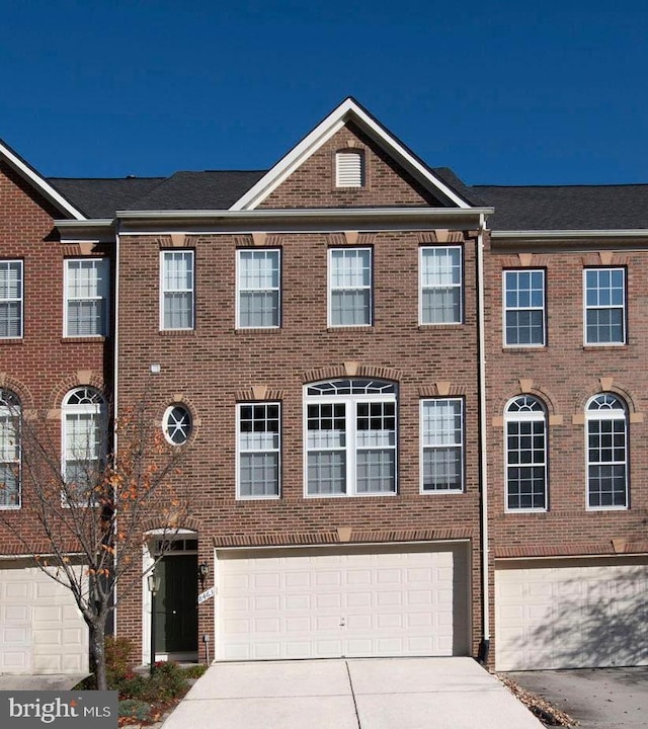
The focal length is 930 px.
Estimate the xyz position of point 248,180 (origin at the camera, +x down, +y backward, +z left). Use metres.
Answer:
(-4.11, -20.83, 1.69)

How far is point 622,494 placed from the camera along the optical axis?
18.4 meters

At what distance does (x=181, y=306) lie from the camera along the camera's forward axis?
18.0m

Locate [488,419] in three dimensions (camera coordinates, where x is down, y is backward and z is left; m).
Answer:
(1.08, -18.20, -3.21)

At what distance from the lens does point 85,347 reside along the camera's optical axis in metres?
18.1

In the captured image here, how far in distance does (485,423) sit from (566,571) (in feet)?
11.5

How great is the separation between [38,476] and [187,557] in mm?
4095

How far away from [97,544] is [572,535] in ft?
30.8

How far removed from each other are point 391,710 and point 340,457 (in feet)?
17.2

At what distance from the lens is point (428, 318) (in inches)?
709

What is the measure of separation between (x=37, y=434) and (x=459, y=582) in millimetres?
8366

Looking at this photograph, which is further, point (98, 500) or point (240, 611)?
point (240, 611)

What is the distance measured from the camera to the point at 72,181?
68.6 feet

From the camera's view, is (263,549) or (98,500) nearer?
(98,500)

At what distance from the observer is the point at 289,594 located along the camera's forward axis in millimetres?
17734

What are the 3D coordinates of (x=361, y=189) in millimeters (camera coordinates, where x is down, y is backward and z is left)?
(-3394, -18109, -738)

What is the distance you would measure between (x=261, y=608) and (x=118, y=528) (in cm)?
329

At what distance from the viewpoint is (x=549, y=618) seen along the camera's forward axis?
60.3ft

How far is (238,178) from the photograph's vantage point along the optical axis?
21062mm

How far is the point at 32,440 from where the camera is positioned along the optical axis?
53.0 ft
